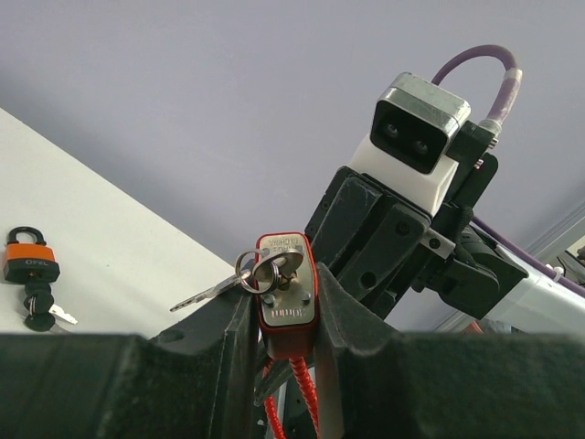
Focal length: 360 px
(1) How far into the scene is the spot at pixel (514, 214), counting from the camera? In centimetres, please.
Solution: Roughly 62.8 cm.
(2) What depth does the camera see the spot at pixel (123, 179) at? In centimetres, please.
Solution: Depth: 64.2 cm.
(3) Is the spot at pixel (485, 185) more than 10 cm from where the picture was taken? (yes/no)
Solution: Yes
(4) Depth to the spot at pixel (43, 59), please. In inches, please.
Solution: The spot at pixel (43, 59) sits about 22.4 in away.
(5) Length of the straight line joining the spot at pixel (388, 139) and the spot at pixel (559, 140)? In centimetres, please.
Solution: Around 53.8 cm, point to point.
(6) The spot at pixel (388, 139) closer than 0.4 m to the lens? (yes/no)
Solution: Yes
